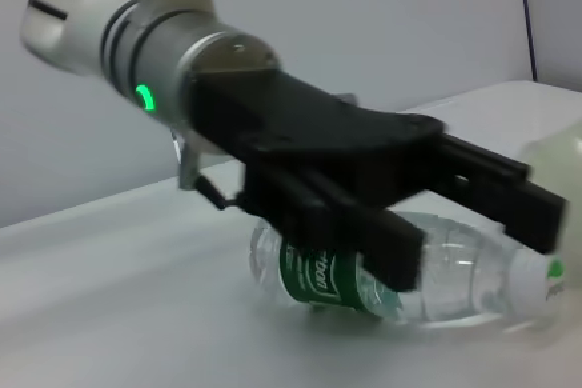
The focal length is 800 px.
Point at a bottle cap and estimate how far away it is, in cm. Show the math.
Pixel: (534, 280)
Endpoints: (508, 284), (564, 284)
Apparent span = 564 - 508 = 56 px
Actual span ≈ 2.6 cm
Distance from the camera = focal length * actual span / apparent span = 800 * 2.6 / 56 = 37.1 cm
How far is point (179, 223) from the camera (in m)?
0.699
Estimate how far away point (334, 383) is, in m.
0.413
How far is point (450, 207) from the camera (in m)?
0.599
